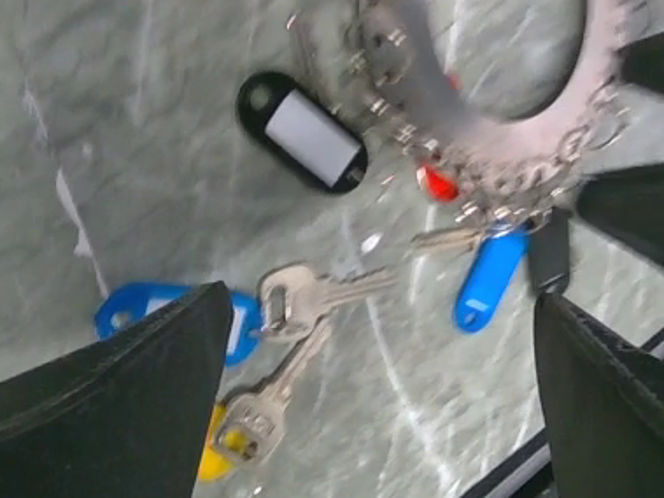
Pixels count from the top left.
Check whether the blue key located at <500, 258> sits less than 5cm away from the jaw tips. no
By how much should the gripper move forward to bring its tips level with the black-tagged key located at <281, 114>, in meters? 0.068
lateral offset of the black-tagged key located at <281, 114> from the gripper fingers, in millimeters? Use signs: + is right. -31
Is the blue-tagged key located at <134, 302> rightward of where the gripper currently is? no
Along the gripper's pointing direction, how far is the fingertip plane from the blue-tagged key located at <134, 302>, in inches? 0.6
